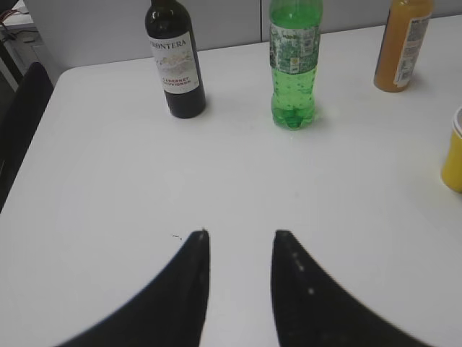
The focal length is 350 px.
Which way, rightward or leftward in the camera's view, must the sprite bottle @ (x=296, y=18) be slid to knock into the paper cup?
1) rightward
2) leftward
1)
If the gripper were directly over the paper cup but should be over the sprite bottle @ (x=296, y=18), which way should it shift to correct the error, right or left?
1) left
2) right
1)
